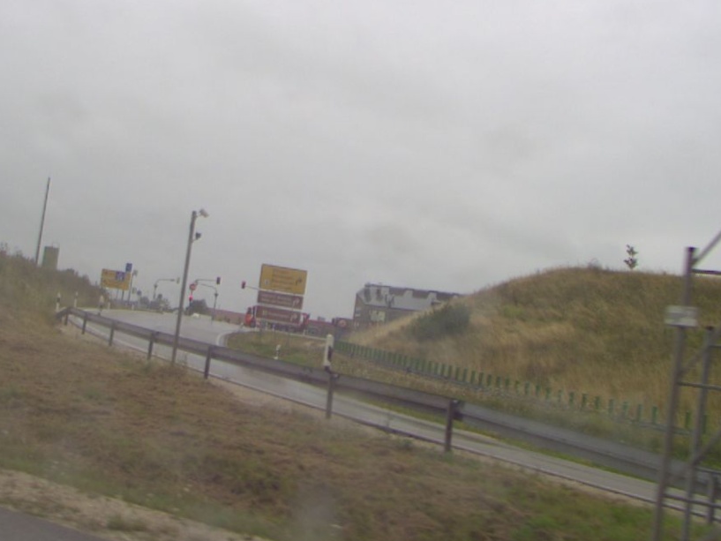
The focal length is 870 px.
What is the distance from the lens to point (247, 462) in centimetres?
956

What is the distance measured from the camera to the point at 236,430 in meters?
12.0

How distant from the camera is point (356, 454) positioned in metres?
11.1

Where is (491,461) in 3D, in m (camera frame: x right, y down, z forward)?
(1.82, 2.61, 12.62)

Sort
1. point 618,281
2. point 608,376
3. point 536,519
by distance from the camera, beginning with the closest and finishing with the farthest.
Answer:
point 536,519, point 608,376, point 618,281

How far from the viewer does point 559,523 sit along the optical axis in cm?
873

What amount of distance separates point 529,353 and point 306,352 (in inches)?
697

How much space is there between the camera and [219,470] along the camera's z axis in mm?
9541

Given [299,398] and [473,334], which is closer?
[299,398]

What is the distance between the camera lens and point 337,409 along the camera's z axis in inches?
688

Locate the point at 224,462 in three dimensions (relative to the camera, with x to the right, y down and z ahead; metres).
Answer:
(-1.54, 2.09, 9.66)

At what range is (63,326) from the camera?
31780mm

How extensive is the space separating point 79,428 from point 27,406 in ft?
4.37

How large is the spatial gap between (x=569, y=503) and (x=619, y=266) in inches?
2725

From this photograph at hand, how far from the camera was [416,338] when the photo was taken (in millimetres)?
68281

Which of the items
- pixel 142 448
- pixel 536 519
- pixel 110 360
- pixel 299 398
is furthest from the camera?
pixel 110 360

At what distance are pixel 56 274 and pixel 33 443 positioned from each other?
184 feet

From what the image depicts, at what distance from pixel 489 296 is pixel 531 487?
64.3m

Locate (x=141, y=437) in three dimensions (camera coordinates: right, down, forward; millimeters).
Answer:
(-2731, 2003, 10515)

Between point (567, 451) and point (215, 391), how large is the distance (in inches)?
295

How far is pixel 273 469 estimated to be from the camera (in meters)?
9.60

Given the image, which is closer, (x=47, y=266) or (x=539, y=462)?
(x=539, y=462)

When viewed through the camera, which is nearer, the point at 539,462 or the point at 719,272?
the point at 719,272
